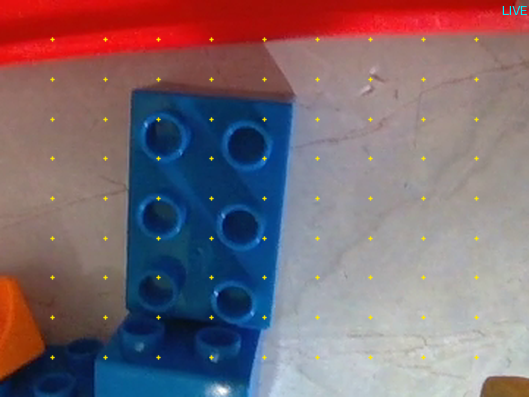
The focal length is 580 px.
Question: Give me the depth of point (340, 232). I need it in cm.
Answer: Approx. 13.4 centimetres.

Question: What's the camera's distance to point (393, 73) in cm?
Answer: Approx. 12.4 centimetres.

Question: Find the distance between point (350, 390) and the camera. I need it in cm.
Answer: Approx. 14.5 centimetres.

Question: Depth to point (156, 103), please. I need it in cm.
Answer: Approx. 11.0 centimetres.

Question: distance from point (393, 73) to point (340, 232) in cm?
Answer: Approx. 3.7 centimetres.

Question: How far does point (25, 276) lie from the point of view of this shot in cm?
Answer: Approx. 14.5 centimetres.

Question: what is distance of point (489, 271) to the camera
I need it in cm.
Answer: Approx. 13.4 centimetres.

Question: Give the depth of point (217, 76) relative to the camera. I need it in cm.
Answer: Approx. 12.7 centimetres.

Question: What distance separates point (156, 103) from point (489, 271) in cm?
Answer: Approx. 8.3 centimetres.

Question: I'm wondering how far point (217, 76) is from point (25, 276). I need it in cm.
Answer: Approx. 7.2 centimetres.

